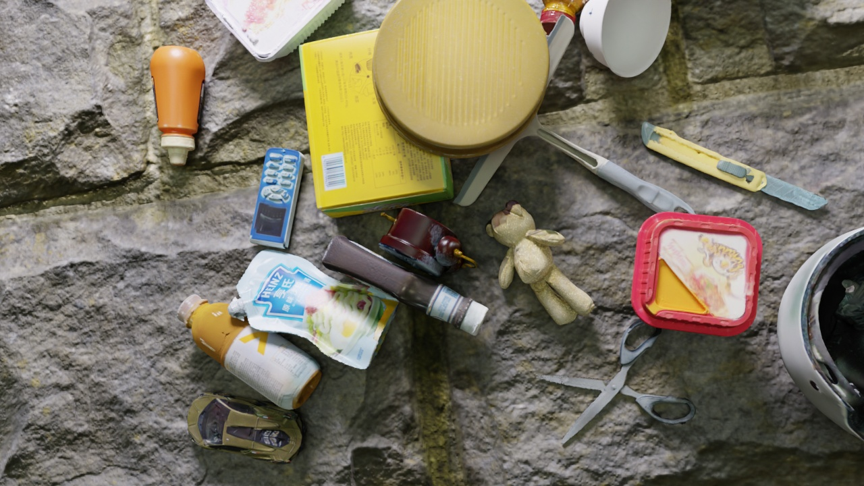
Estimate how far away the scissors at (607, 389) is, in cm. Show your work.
Opposite edges: (544, 380), (659, 329)
Physical span parallel to the image plane: about 14.2 cm
Apparent span = sqrt((659 - 544)^2 + (380 - 329)^2) = 126 px
Focal length: about 620 px
Depth = focal length * physical span / apparent span = 620 * 14.2 / 126 = 69.9 cm
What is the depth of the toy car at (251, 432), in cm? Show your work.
Opposite edges: (187, 415), (303, 439)
Physical span parallel to the image plane: about 14.4 cm
Apparent span = sqrt((303 - 187)^2 + (439 - 415)^2) = 118 px
Depth = focal length * physical span / apparent span = 620 * 14.4 / 118 = 75.7 cm
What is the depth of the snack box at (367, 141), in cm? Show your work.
Opposite edges: (362, 31), (391, 209)
Physical span parallel to the image plane: about 21.8 cm
Apparent span = sqrt((391 - 362)^2 + (209 - 31)^2) = 180 px
Depth = focal length * physical span / apparent span = 620 * 21.8 / 180 = 75.1 cm
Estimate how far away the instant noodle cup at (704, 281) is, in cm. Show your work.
Opposite edges: (632, 274), (760, 274)
Physical span parallel to the image plane: about 13.4 cm
Apparent span = 760 - 632 = 128 px
Depth = focal length * physical span / apparent span = 620 * 13.4 / 128 = 64.9 cm
